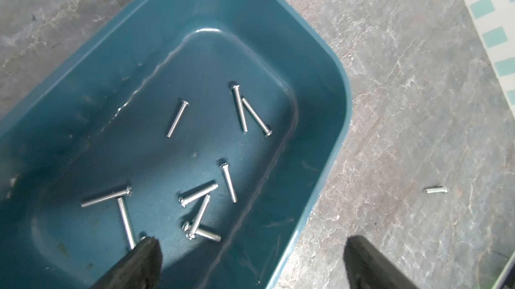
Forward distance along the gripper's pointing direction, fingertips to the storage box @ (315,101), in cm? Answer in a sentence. Moving straight along its axis, the tool tip reaches the level of the storage box @ (315,101) after 13.1 cm.
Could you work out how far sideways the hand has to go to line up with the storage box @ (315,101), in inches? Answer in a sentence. The lateral move that lines the hand up with the storage box @ (315,101) is 2.5 in to the right.
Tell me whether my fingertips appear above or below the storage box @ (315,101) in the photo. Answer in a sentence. In the photo, the fingertips are below the storage box @ (315,101).
